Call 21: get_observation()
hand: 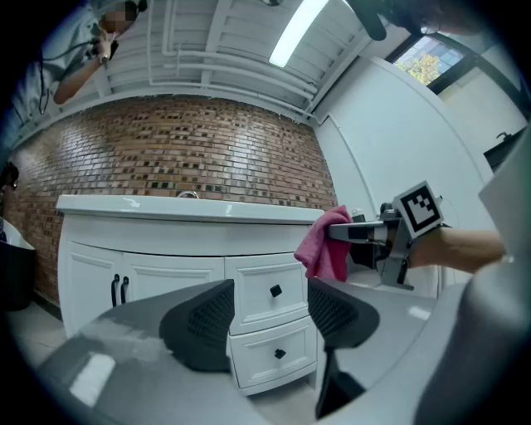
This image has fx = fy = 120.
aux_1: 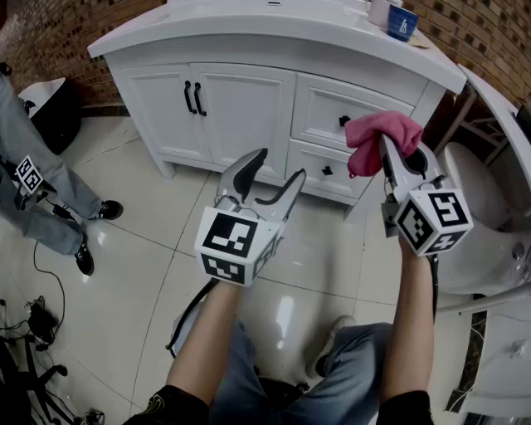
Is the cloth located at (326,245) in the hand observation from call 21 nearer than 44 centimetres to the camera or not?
Yes
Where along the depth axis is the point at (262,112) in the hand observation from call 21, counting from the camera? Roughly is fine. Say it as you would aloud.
One hundred thirty-five centimetres
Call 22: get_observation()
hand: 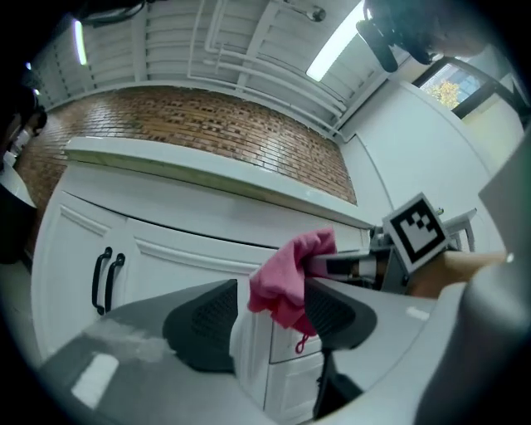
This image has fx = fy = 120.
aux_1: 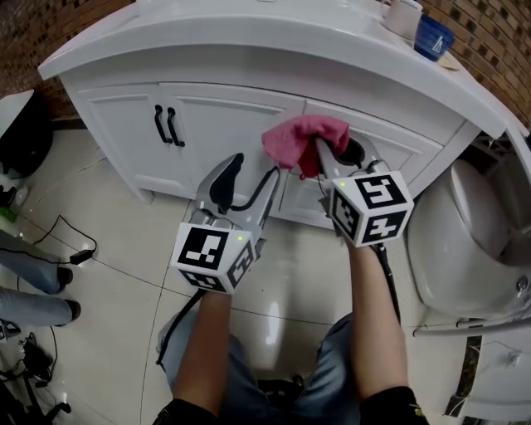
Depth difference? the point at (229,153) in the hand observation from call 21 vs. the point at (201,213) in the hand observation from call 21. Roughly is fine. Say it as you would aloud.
Seventy centimetres
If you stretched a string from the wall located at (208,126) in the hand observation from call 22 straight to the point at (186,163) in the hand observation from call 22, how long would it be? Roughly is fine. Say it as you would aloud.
One hundred five centimetres
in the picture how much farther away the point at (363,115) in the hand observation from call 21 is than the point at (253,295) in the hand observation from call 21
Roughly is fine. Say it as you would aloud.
Sixty-three centimetres
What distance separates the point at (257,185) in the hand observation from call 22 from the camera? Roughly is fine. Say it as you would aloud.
Twenty-two centimetres
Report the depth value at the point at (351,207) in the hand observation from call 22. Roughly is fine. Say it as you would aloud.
Thirty-one centimetres
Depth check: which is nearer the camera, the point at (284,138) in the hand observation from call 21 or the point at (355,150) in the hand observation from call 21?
The point at (355,150) in the hand observation from call 21
